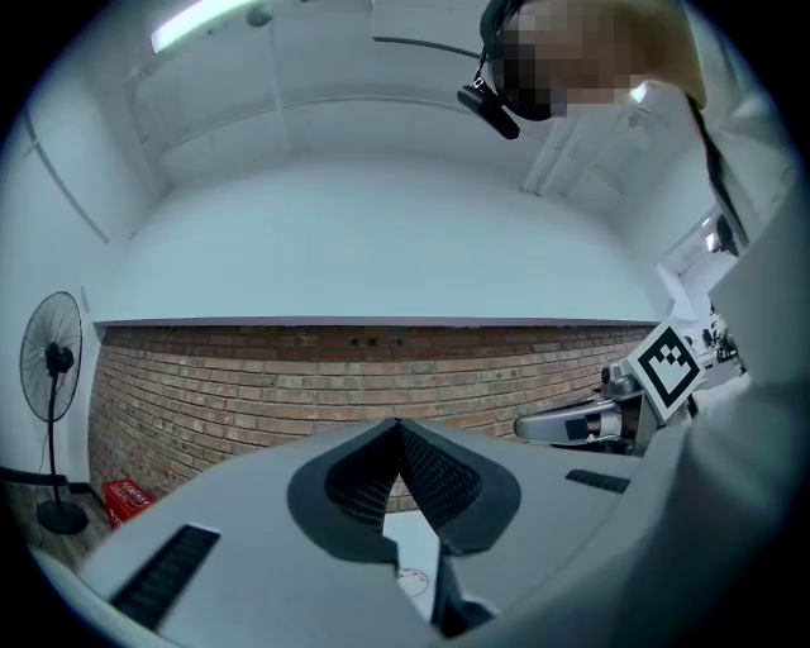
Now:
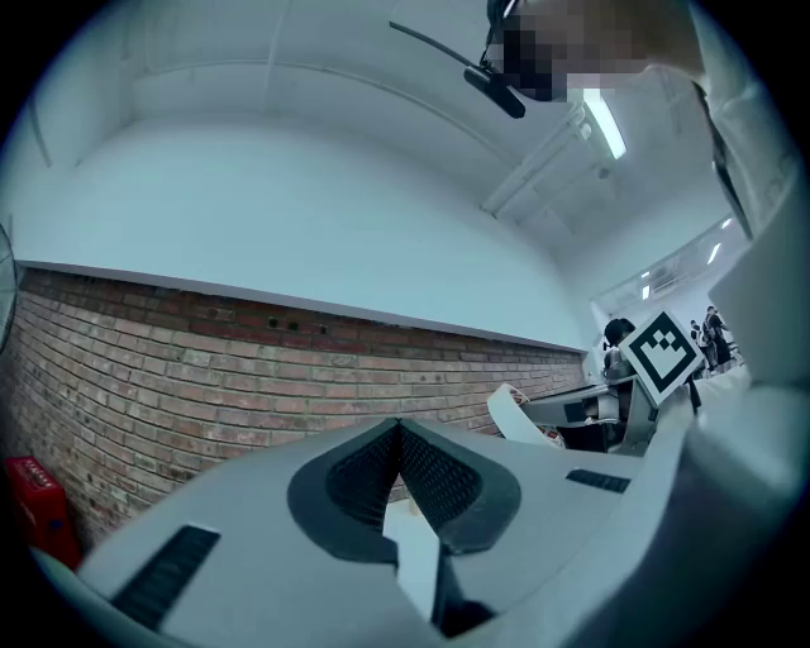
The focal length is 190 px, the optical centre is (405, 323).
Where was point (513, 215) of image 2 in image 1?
[556, 189]
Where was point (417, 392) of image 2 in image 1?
[494, 390]
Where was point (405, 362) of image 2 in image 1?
[480, 361]
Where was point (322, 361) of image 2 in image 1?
[402, 370]
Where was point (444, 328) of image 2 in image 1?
[513, 322]
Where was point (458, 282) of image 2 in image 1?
[518, 273]
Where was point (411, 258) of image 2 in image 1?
[468, 259]
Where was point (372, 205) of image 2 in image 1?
[419, 216]
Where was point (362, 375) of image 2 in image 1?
[441, 378]
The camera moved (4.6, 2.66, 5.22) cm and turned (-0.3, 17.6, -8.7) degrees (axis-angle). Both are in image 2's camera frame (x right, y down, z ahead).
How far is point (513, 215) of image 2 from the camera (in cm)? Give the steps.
Same point in image 1: (556, 189)
Lens distortion: too large to triangulate
Depth by eye ≈ 222.9 cm
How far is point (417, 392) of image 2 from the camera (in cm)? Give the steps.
Same point in image 1: (494, 390)
Lens distortion: small
Without the rotation = (494, 390) rotated by (0.3, -17.6, 8.7) degrees = (420, 391)
Parallax in x = 420 - 417 = 3 px, too small to triangulate
Depth by eye ≈ 84.9 cm
